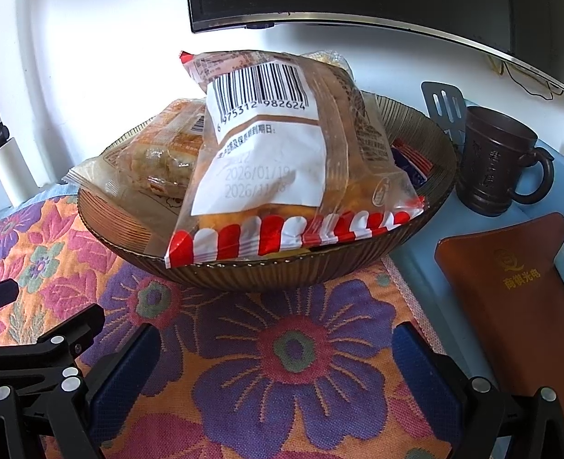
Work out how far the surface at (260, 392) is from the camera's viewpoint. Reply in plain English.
That's 12.2 cm.
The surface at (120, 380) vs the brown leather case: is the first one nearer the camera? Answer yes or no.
Yes
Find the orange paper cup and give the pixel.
There isn't an orange paper cup in this view.
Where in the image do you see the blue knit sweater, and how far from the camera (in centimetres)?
I can't see the blue knit sweater here.
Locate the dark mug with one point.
(497, 158)
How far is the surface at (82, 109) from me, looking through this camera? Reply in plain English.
29.5 cm, roughly.
